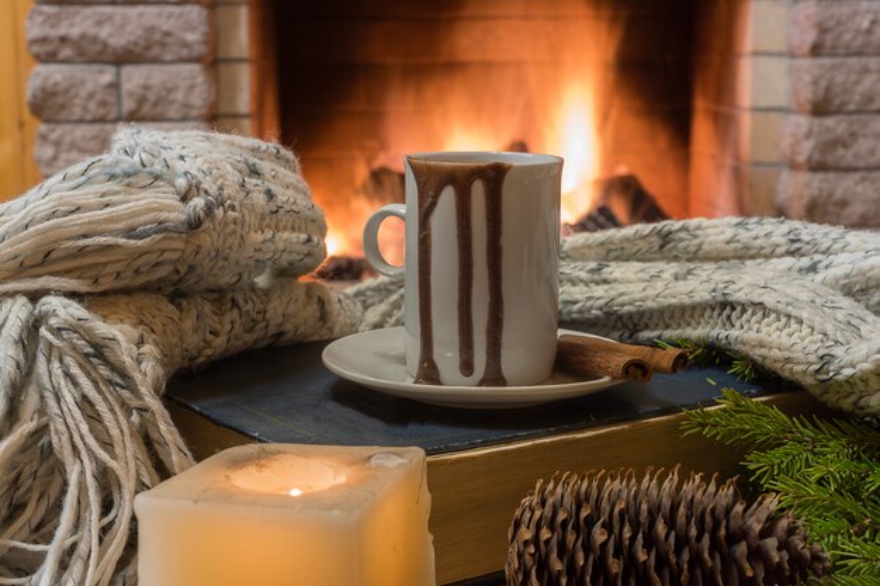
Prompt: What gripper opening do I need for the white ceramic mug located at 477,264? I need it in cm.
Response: Probably around 7.5 cm.

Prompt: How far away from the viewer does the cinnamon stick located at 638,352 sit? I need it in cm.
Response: The depth is 78.7 cm.

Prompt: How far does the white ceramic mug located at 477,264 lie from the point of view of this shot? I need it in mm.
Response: The camera is 782 mm from the white ceramic mug located at 477,264.

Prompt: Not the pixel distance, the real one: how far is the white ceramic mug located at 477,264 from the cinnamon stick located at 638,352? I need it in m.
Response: Around 0.076 m, point to point.

